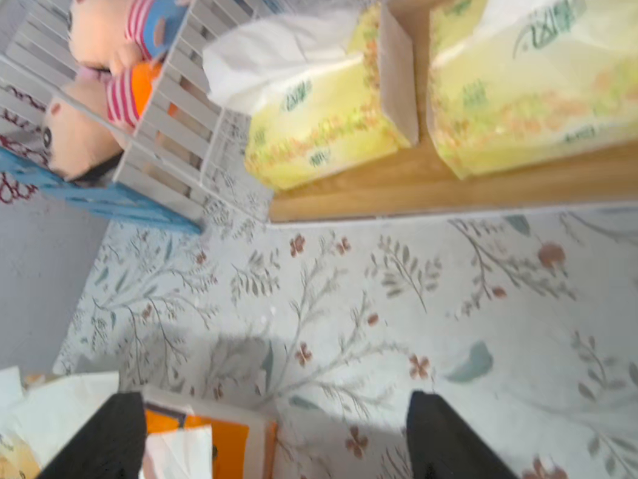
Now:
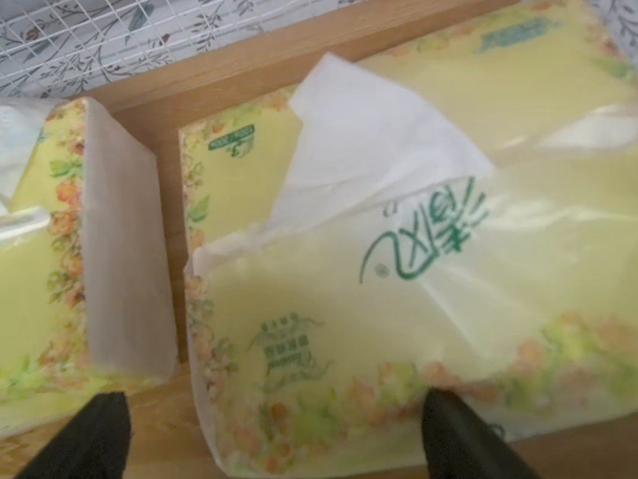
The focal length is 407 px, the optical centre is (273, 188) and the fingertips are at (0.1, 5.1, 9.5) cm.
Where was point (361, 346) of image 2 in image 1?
[510, 89]
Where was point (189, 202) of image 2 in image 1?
[432, 41]
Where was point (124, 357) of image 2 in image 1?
[394, 118]
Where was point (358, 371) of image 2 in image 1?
[507, 101]
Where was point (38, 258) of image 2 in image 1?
[359, 71]
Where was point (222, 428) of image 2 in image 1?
[440, 125]
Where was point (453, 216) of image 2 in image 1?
[567, 12]
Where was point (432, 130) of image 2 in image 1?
out of view
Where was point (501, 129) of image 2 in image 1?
out of view
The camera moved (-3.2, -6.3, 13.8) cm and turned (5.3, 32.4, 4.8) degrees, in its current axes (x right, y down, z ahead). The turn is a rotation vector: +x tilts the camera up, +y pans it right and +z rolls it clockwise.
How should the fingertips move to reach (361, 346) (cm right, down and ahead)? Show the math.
Match in image 1: (510, 89)
Lens distortion: small, but non-square pixels can throw off triangulation
Depth: about 8.9 cm
Right of the camera: about 1.9 cm
Down from the camera: about 3.2 cm
From the fingertips = (right, down, depth) - fingertips = (1.9, 3.2, 8.9) - (0.1, 5.1, 9.5) = (1.8, -1.9, -0.6) cm
Between the fingers? no
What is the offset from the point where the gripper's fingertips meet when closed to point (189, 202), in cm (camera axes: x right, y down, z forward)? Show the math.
Match in image 1: (432, 41)
Lens distortion: small, but non-square pixels can throw off triangulation
Depth: about 12.0 cm
Right of the camera = (x - centre x) * depth / focal length = (189 - 273) * 12.0 / 407 = -2.5 cm
Down from the camera = (y - centre y) * depth / focal length = (202 - 188) * 12.0 / 407 = 0.4 cm
From the fingertips = (right, down, depth) - fingertips = (-2.5, 0.4, 12.0) - (0.1, 5.1, 9.5) = (-2.6, -4.7, 2.5) cm
Between the fingers? no
